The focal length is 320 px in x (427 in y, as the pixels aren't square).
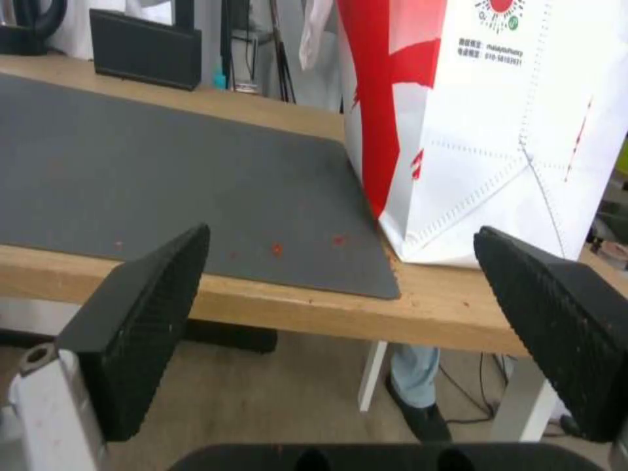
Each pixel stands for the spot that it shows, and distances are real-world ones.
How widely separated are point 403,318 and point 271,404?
1.04 m

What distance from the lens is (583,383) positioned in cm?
7.6

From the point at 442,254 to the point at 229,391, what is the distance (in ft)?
3.46

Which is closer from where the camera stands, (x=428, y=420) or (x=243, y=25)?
(x=428, y=420)

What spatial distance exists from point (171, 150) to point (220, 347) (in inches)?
39.45

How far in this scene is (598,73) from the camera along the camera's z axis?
27.4 cm

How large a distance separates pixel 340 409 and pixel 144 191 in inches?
42.68

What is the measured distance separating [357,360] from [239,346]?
523 mm

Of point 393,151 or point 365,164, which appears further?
point 365,164

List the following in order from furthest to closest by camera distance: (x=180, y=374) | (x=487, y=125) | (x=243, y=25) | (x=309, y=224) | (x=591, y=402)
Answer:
(x=243, y=25), (x=180, y=374), (x=309, y=224), (x=487, y=125), (x=591, y=402)

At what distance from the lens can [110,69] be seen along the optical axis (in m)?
0.69

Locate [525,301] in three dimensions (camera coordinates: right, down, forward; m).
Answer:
(0.063, 0.015, 0.095)

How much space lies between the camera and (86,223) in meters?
0.27

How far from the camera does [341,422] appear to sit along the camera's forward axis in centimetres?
118.9

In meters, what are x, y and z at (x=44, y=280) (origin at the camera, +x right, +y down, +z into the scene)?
(-0.192, 0.024, 0.223)

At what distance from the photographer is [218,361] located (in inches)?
49.66

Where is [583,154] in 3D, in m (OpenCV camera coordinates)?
(0.248, -0.057, 0.293)

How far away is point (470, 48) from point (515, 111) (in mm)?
60

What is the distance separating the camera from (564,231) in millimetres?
314

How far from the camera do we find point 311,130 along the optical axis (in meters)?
0.67

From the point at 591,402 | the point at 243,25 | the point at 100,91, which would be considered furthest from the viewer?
the point at 243,25

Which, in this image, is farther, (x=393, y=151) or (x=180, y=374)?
(x=180, y=374)

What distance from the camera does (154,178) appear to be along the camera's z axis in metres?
0.35
